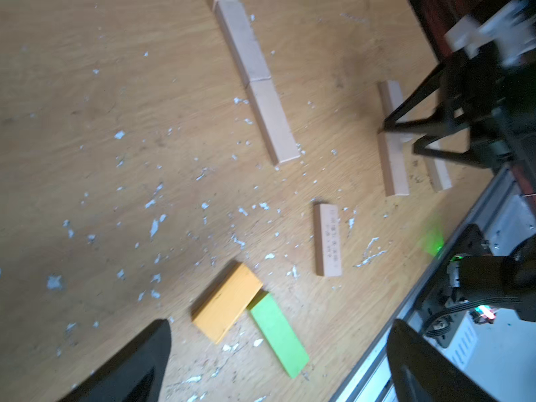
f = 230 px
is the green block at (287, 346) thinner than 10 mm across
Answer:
No.
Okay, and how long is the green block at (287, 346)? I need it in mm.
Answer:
80 mm.
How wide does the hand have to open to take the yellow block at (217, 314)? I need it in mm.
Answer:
29 mm.
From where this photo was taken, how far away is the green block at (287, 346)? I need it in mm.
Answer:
214 mm.
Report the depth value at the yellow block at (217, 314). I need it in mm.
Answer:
191 mm.
